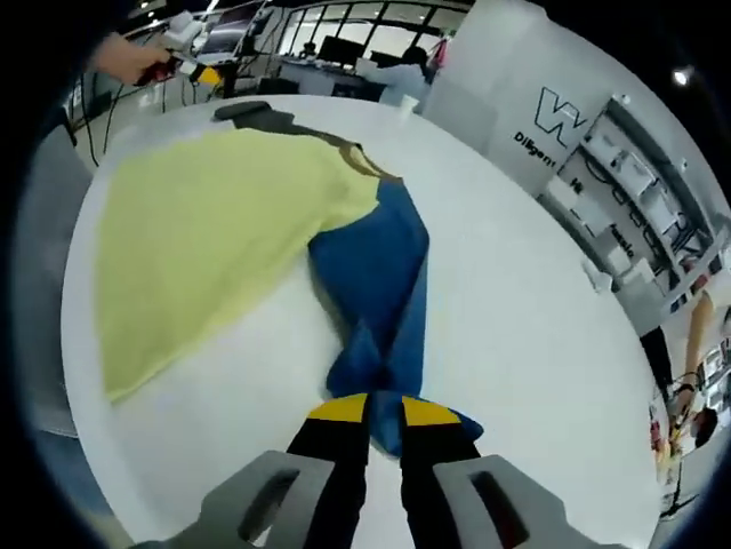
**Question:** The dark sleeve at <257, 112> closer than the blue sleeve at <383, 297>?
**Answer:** no

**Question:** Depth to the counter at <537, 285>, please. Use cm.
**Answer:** approx. 34.1 cm

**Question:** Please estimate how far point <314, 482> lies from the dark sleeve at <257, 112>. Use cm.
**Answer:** approx. 60.6 cm

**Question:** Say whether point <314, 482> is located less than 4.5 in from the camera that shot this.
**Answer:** yes

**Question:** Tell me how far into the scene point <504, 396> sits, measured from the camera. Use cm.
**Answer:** approx. 19.4 cm

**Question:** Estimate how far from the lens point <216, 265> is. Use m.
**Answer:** approx. 0.168 m

